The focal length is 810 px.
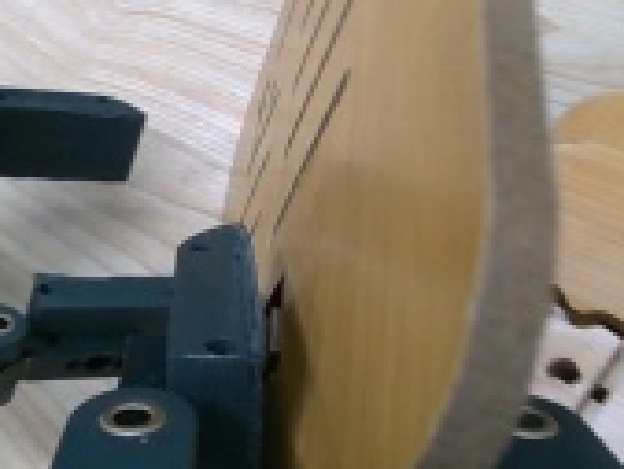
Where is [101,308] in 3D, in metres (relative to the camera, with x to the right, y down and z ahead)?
(-0.041, 0.014, 0.152)

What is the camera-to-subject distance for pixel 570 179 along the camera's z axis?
188mm

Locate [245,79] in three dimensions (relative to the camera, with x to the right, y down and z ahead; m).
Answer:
(-0.021, -0.047, 0.248)

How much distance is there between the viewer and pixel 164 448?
0.214 feet

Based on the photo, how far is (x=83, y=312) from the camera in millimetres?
151

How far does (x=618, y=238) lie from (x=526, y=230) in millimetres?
138

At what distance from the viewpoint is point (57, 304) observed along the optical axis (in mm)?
149

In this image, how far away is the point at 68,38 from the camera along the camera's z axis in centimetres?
28.6

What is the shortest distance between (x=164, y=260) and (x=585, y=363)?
107 millimetres

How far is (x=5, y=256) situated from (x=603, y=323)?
15.9cm

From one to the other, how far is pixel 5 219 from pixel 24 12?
10.9cm

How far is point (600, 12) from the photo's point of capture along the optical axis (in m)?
0.229

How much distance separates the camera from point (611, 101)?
20.4cm

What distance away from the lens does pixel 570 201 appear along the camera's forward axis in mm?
185
